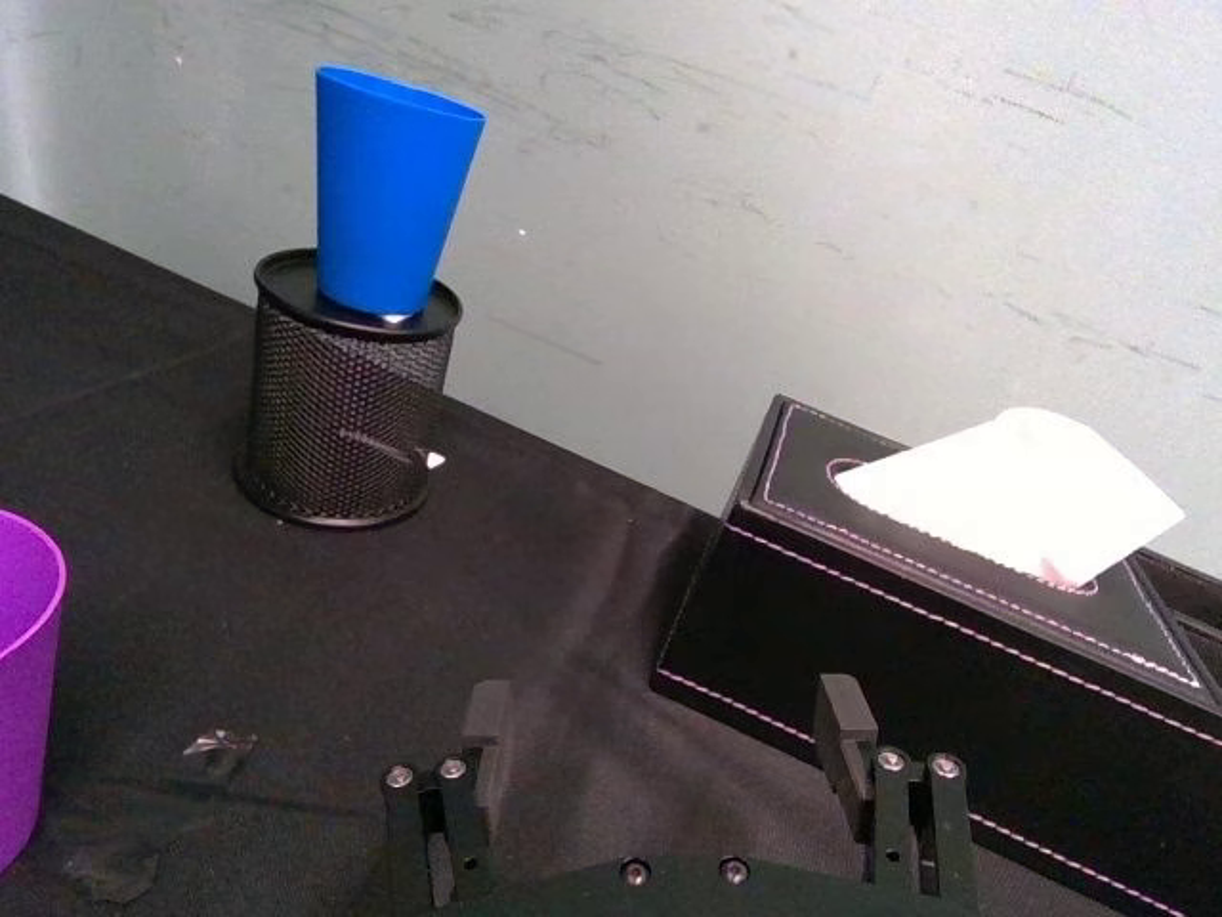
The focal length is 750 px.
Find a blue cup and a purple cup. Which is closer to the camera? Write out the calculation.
Blue cup: at (396, 144), depth ≈ 26.1 cm
Purple cup: at (31, 562), depth ≈ 17.7 cm
Depths: 17.7 < 26.1
Answer: purple cup
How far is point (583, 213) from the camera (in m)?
0.669
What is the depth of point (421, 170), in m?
0.268
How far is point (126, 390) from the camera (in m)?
0.367
